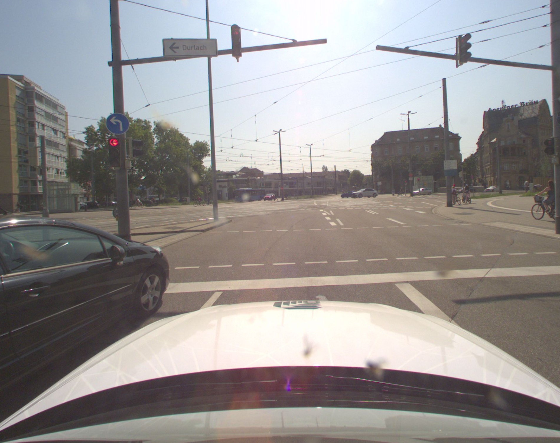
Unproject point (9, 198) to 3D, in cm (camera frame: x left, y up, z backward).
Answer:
(4532, 396, -5022)

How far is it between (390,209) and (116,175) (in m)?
57.9

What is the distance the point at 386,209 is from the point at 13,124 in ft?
206

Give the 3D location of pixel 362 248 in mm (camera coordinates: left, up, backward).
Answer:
(-2263, -709, -7822)

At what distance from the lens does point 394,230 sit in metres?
11.2

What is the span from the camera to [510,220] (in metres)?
12.7

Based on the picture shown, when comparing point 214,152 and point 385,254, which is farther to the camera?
point 214,152

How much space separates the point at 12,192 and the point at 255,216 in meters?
53.1

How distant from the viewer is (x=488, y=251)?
7003mm

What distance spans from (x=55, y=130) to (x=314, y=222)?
69.6m

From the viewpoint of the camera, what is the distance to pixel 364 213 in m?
19.9

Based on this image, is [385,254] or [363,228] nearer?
[385,254]

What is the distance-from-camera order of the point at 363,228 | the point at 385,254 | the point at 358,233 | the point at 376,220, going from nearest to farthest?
the point at 385,254 < the point at 358,233 < the point at 363,228 < the point at 376,220

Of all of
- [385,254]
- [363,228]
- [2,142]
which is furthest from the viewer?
[2,142]

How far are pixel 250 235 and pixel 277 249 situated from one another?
10.3 feet

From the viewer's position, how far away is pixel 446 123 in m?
22.1

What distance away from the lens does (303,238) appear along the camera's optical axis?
9865 mm

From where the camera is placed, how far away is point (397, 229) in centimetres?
1176

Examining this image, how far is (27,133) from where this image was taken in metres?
53.6

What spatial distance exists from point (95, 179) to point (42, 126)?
1473 centimetres

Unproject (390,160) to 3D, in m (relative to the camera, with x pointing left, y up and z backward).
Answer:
(-30.56, 16.45, -76.14)

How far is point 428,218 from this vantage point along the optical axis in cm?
1583

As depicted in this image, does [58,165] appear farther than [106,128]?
Yes
